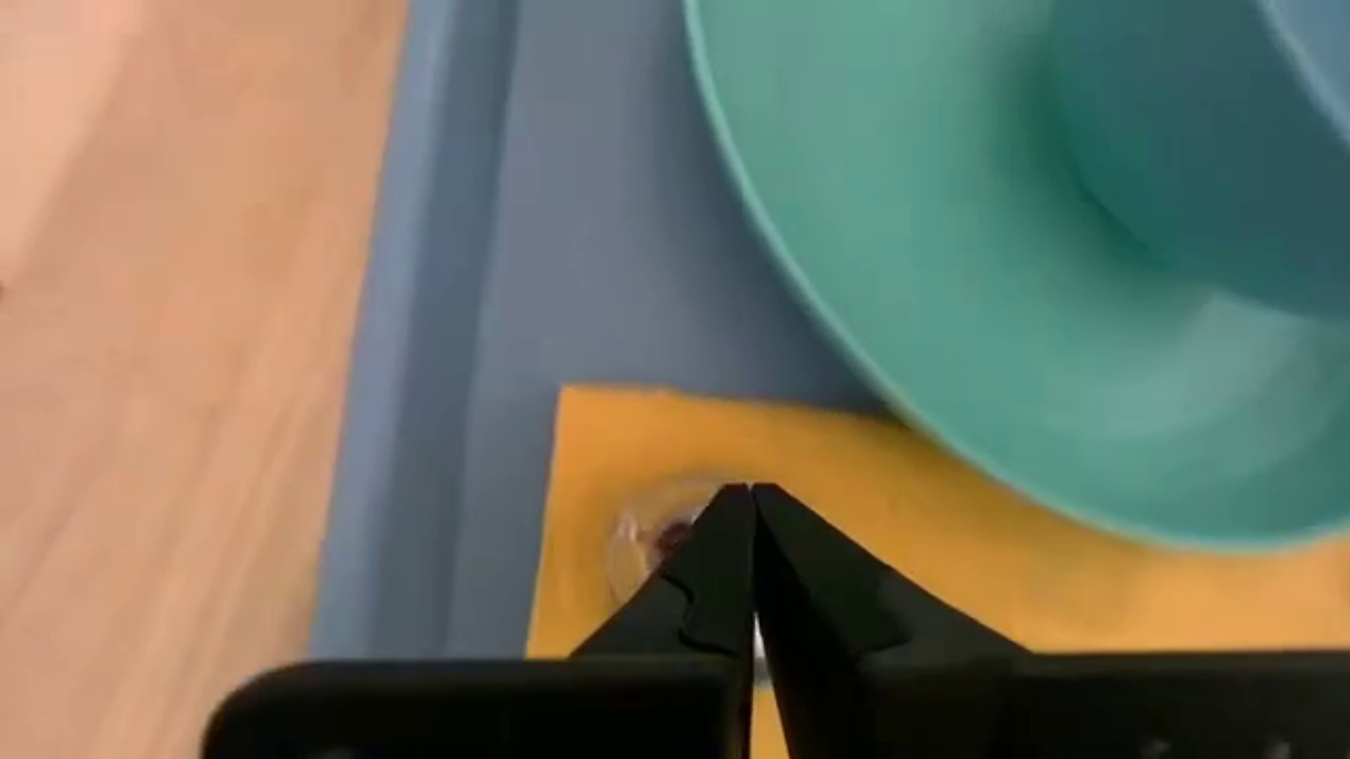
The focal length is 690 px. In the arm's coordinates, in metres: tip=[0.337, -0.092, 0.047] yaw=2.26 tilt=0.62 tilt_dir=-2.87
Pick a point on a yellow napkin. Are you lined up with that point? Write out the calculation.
Yellow napkin: at (1081, 591)
Spot straight below the gripper: (675, 513)
Gap right in the image ≈ 0.100 m
Gap up in the image ≈ -0.019 m
Image right, in the arm's axes = (cos(yaw), sin(yaw)) = (cos(2.26), sin(2.26)) = (-0.636, 0.772)
Image up, in the arm's axes = (-sin(yaw), cos(yaw)) = (-0.772, -0.636)
Move = gap right × image right + gap up × image up = 0.100 × (-0.636, 0.772) + (-0.019) × (-0.772, -0.636) = (-0.049, 0.089) m
New position = tip + move = (0.337, -0.092) + (-0.049, 0.089) = (0.288, -0.003) m
Distance to move = √((-0.049)² + 0.089²) = 0.102 m
Lined up (within 0.02 m)? 0.102 ≥ 0.02, so no
